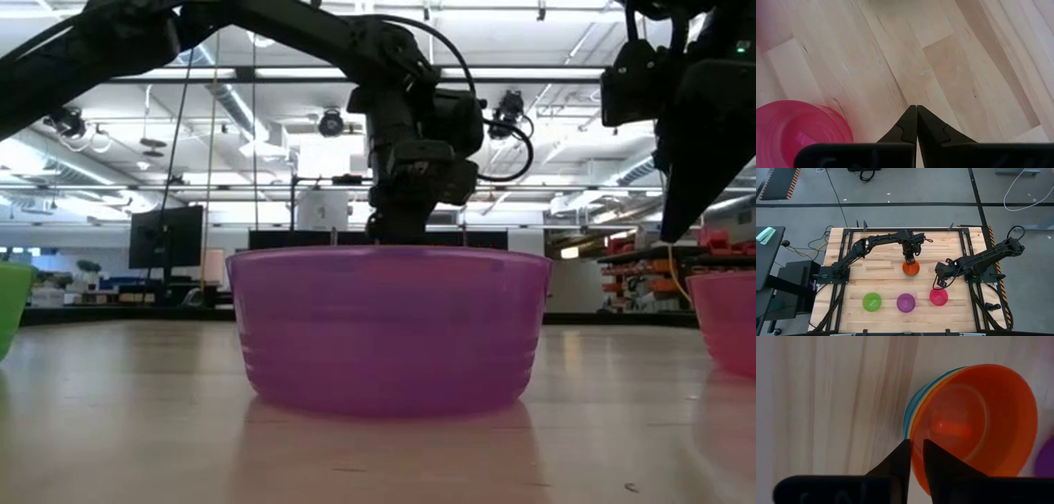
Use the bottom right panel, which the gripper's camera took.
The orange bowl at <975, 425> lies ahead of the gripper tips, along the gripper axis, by 2 in.
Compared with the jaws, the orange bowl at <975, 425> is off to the right.
